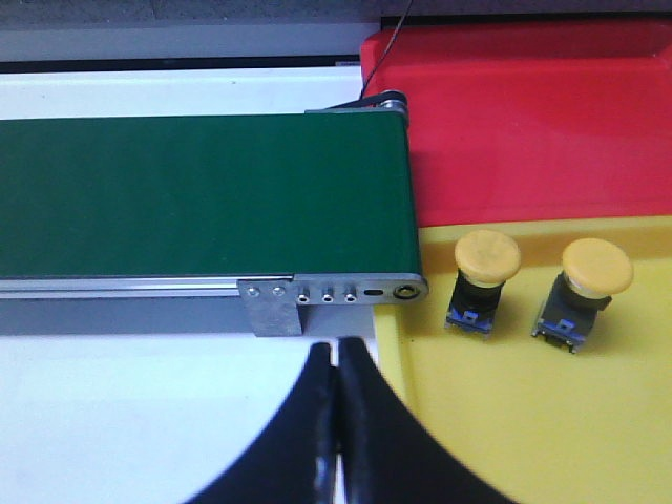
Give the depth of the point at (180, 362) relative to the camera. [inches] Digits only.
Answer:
13.9
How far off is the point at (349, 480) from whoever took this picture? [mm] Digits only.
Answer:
83
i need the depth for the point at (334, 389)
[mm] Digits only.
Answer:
90
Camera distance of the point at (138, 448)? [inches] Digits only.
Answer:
12.5
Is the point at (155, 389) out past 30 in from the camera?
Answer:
no
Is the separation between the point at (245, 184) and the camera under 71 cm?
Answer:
yes
